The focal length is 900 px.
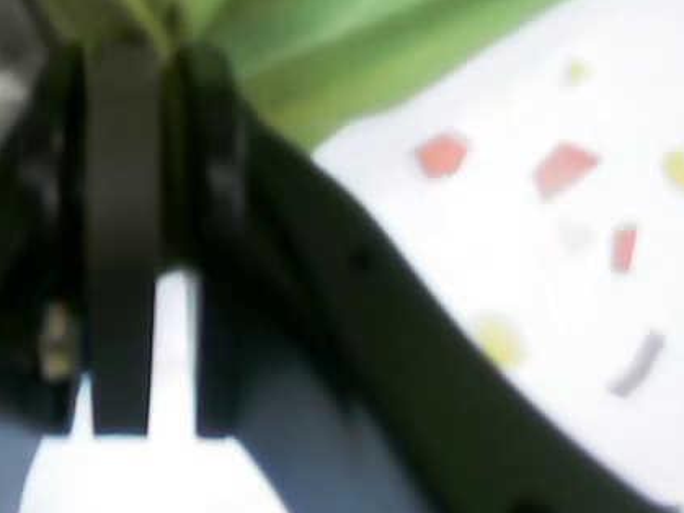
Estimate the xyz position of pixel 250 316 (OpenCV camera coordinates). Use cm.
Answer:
(-0.9, 0.6, 9.0)

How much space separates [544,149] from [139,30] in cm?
8.0

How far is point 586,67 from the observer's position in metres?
0.17

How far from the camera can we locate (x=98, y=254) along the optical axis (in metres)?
0.09

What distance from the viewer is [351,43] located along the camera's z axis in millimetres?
132

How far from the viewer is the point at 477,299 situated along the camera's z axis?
164 mm

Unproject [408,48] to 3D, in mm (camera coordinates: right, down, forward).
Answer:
(9, -31, 138)

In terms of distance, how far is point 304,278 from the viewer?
81mm

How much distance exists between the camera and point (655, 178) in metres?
0.17

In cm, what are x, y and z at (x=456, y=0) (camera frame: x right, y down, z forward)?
(1.6, -3.9, 14.0)

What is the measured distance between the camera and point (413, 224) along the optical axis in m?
0.16

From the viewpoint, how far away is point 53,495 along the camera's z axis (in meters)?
0.14

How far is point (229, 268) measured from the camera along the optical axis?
0.294 ft
